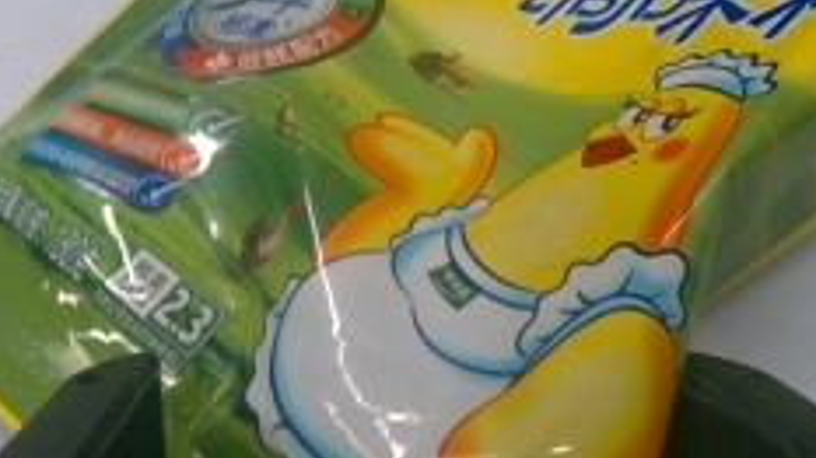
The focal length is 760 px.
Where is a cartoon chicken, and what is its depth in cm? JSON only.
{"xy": [460, 396], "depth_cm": 8.9}
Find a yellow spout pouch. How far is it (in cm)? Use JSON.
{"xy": [397, 180], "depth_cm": 10.5}
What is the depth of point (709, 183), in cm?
9.6
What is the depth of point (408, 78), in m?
0.114
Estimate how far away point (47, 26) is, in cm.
16.5
